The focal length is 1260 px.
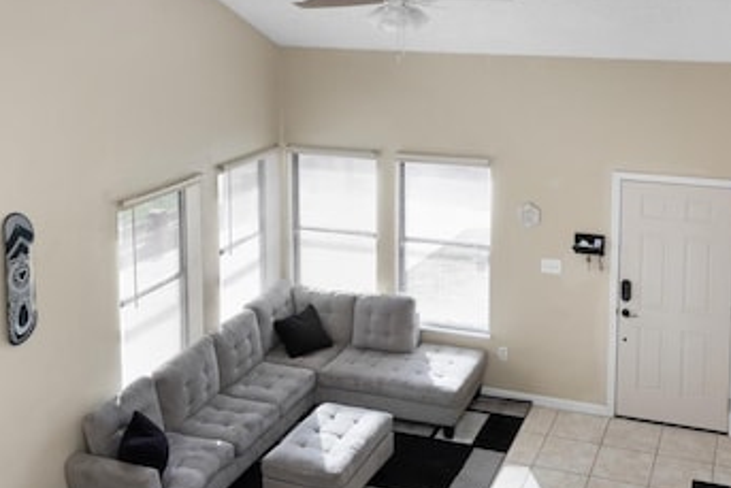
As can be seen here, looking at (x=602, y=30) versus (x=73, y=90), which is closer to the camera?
(x=73, y=90)

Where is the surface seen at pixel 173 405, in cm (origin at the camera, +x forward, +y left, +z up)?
(858, 132, -112)

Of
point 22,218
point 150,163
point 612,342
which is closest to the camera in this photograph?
point 22,218

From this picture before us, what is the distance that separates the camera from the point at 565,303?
1018cm

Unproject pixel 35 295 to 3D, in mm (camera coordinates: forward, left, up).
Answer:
(7268, 1941, -297)

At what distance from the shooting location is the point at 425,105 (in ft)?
33.6

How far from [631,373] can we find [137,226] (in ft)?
13.5

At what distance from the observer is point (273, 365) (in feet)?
32.5

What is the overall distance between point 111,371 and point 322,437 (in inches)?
59.4

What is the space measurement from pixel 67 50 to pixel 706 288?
510 centimetres

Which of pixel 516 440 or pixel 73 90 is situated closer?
pixel 73 90

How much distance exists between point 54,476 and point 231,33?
12.3 feet

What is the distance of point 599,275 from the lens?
32.8 feet

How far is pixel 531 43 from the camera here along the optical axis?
31.2 ft

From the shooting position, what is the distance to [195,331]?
9377 millimetres

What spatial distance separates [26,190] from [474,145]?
416cm

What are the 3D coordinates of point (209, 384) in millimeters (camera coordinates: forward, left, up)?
(9076, 1131, -1023)

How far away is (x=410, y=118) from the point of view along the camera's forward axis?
1029 cm

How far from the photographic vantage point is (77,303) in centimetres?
772

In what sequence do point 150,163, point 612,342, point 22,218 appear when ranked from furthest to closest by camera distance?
point 612,342, point 150,163, point 22,218

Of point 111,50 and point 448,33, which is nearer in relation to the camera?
point 111,50

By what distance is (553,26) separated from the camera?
8.95m

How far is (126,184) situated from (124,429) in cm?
160
